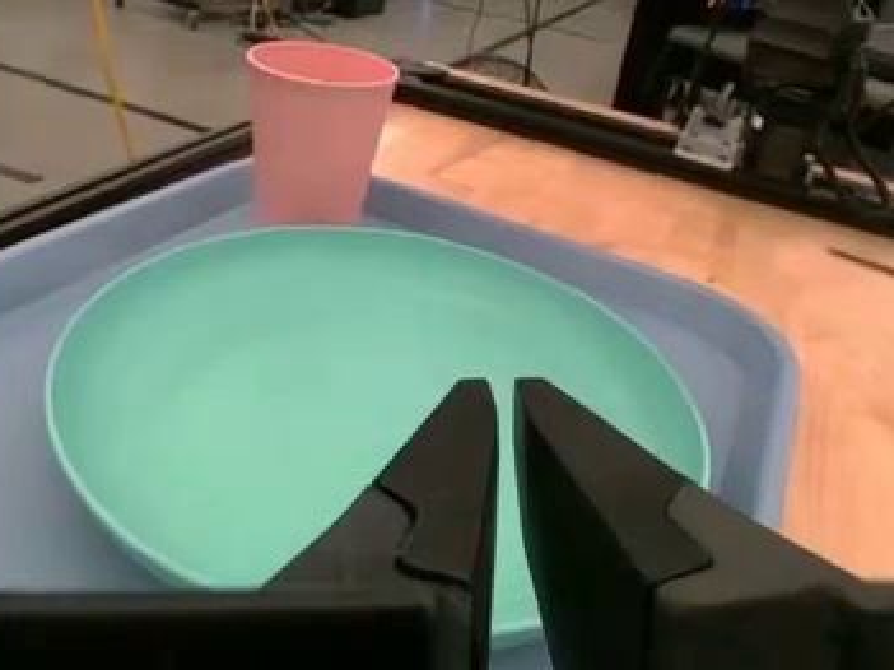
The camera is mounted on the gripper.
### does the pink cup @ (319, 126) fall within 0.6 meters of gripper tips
yes

